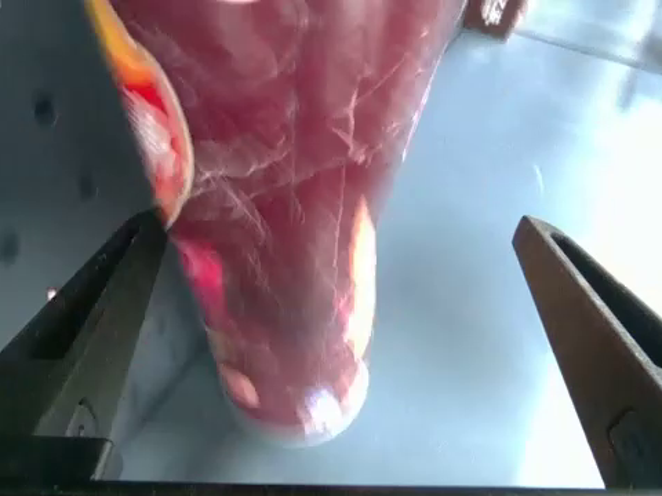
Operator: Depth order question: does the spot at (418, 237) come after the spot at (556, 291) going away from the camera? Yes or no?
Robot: yes
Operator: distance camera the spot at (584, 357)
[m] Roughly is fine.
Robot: 0.10
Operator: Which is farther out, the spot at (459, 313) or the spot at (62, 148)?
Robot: spot at (459, 313)
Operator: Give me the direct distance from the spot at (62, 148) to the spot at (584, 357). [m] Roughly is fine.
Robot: 0.13
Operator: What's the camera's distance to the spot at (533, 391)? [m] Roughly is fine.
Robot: 0.22
